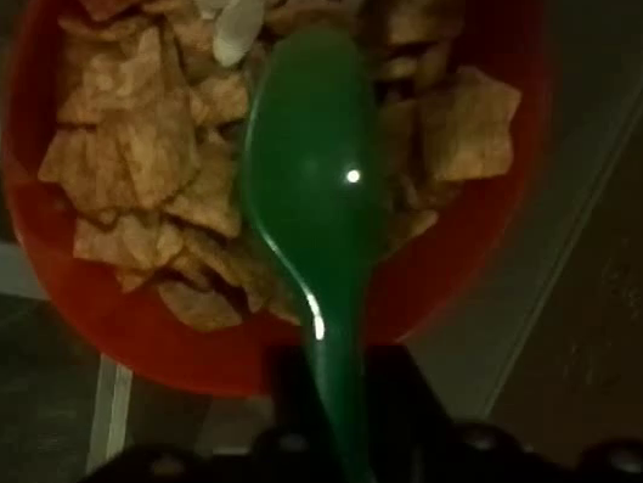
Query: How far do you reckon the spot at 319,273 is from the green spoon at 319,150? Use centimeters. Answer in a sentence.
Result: The real-world distance between the spot at 319,273 and the green spoon at 319,150 is approximately 2.4 cm.
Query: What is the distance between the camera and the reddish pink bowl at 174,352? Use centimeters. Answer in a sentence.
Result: Looking through the camera, the reddish pink bowl at 174,352 is about 20.0 cm away.
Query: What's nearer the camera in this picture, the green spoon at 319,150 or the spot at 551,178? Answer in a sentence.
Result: Of the green spoon at 319,150 and the spot at 551,178, nearest the camera position is the green spoon at 319,150.
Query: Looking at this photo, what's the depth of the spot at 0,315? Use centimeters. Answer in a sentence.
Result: The spot at 0,315 sits 101.8 cm from the camera.
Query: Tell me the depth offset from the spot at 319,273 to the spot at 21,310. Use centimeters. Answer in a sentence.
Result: The additional distance from the camera to the spot at 21,310, beyond the spot at 319,273, is 85.8 cm.
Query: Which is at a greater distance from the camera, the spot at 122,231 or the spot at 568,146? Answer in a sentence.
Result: Of the spot at 122,231 and the spot at 568,146, the one farther from the camera is the spot at 568,146.
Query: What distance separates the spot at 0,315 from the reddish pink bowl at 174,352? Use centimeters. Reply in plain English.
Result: Straight-line distance, the spot at 0,315 to the reddish pink bowl at 174,352: 89.1 cm.
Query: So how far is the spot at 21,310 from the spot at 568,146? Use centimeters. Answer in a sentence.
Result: The vector from the spot at 21,310 to the spot at 568,146 has a length of 85.0 cm.
